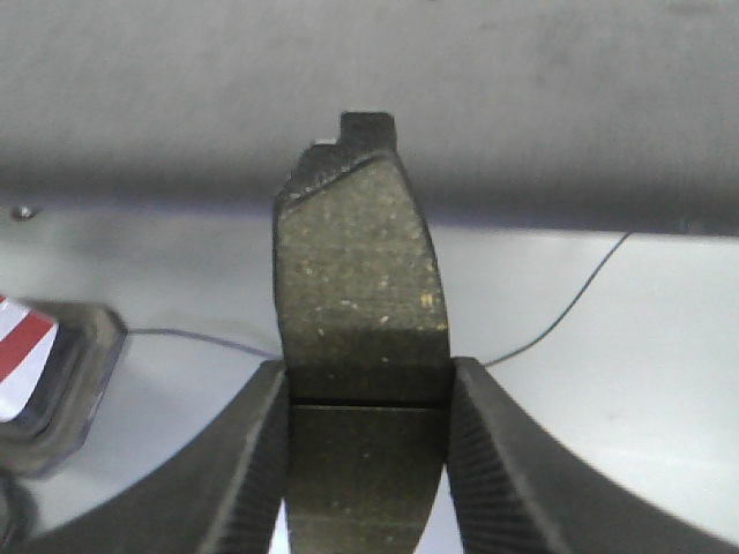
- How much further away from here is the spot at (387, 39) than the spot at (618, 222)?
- 0.099 m
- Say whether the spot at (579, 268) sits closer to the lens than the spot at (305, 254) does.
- no
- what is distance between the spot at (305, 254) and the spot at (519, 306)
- 1.040 m
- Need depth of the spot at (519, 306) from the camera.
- 1.105 m
